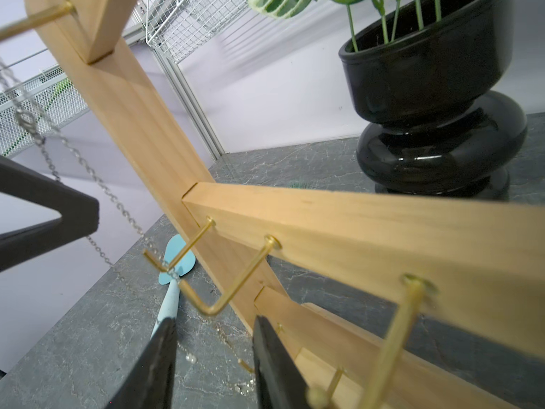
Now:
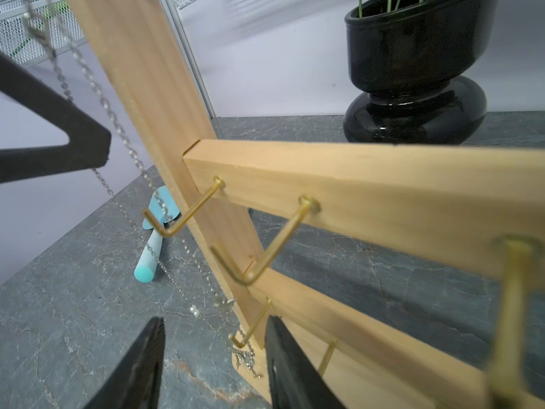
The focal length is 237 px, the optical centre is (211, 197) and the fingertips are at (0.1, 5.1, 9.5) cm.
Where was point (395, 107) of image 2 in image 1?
[413, 135]
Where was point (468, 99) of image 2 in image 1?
[500, 115]
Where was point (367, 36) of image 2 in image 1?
[366, 69]
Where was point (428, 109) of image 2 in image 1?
[454, 134]
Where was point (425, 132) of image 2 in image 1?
[453, 159]
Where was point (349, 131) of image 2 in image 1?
[363, 163]
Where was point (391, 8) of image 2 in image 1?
[388, 38]
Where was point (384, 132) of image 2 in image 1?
[405, 163]
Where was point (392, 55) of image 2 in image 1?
[397, 85]
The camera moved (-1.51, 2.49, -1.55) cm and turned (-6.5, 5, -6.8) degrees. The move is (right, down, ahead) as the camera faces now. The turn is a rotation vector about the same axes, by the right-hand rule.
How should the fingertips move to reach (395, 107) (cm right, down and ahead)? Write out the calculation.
Match in image 1: (413, 135)
Lens distortion: small, but non-square pixels can throw off triangulation
Depth by eye ≈ 19.9 cm
Right of the camera ≈ 15.4 cm
Down from the camera ≈ -7.0 cm
Offset = (right, down, depth) - fingertips = (15.4, -7.0, 19.9) - (0.1, 5.1, 9.5) = (15.3, -12.1, 10.4) cm
If I closed now, would that point be between the fingertips? no
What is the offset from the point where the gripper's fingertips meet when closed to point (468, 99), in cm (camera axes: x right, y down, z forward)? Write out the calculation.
Match in image 1: (500, 115)
Lens distortion: small
Corrected for the turn = (500, 115) rotated by (6.5, -5, 6.8) degrees = (471, 126)
Shift in y = 126 - 99 = 27 px
Pixels from centre = 126 - 197 = -71 px
Depth = (focal length · move down - pixels from centre · move ahead) / shift = (237 · 2.49 - (-71) · (-1.55)) / 27 = (590.13 - 110.05) / 27 = 480.08 / 27 = 17.8 cm
Right of the camera ≈ 19.3 cm
Down from the camera ≈ -6.9 cm
Offset = (right, down, depth) - fingertips = (19.3, -6.9, 17.8) - (0.1, 5.1, 9.5) = (19.2, -12.0, 8.3) cm
If I closed now, would that point be between the fingertips? no
